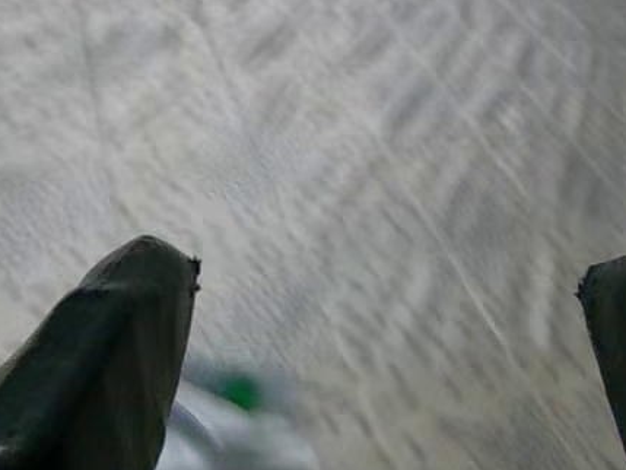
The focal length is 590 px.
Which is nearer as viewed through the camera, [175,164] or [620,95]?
[175,164]

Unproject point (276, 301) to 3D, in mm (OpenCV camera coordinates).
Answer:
(-20, 37, 325)

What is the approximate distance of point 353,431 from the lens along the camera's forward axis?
0.281m

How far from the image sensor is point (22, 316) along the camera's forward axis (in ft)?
0.956

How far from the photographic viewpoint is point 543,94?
556 millimetres

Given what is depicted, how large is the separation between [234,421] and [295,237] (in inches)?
4.90

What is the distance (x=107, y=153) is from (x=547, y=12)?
57.3cm

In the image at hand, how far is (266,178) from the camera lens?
1.285 feet

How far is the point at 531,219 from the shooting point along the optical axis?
421 mm

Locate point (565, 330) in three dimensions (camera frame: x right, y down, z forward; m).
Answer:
(0.155, 0.059, 0.352)

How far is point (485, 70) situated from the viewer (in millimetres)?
562

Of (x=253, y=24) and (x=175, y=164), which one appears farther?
(x=253, y=24)

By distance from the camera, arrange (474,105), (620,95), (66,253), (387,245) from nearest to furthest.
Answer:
(66,253)
(387,245)
(474,105)
(620,95)

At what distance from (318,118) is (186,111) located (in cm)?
9.8

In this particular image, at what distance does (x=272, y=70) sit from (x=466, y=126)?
16.7cm

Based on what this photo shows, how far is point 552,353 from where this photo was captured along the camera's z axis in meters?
0.337

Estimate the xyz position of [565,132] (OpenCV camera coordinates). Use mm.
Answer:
(226, -92, 516)

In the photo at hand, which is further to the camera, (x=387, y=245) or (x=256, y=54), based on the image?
(x=256, y=54)

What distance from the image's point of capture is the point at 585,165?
0.485m

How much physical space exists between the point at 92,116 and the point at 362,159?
18.6 cm

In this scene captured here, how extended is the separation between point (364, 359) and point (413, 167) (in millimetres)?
176

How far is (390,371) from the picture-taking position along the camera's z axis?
0.308 meters

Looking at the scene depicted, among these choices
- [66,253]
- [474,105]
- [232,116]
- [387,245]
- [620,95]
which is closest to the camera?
[66,253]
